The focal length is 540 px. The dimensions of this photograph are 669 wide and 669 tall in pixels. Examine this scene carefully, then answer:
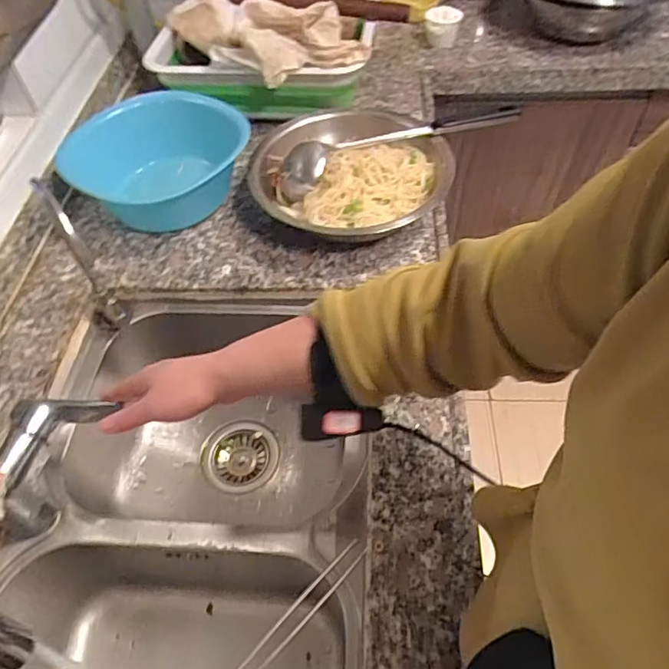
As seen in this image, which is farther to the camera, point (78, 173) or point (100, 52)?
point (100, 52)

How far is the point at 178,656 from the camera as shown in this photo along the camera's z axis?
2.094 feet

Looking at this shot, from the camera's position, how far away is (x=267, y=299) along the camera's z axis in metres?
0.735

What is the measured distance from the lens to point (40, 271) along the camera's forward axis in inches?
30.09

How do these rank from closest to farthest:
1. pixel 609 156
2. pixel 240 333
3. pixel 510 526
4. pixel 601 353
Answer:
pixel 601 353 < pixel 510 526 < pixel 240 333 < pixel 609 156

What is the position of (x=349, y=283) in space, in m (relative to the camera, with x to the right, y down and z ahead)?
(0.020, -0.068, 0.718)

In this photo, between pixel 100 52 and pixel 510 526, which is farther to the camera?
pixel 100 52

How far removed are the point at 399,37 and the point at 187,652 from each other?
46.99 inches

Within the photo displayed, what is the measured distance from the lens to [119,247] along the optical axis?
785 millimetres

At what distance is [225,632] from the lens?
652 mm

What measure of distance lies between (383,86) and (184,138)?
0.421 meters

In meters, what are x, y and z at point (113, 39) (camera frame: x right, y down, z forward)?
(-0.435, -0.582, 1.060)

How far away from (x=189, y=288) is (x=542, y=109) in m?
0.810

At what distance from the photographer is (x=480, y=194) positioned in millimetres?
1226

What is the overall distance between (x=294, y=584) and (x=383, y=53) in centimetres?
102.1

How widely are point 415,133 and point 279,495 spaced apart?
55.2cm

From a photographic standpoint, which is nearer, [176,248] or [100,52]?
[176,248]

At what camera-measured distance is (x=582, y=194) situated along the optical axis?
0.989 ft

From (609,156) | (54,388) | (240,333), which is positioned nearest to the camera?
(54,388)

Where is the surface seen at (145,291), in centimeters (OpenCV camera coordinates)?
(-26.0, -6.0, 74.0)

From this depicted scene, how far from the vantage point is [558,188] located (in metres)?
1.278

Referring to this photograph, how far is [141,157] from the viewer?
866 millimetres

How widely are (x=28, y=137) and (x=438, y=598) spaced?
2.910 ft
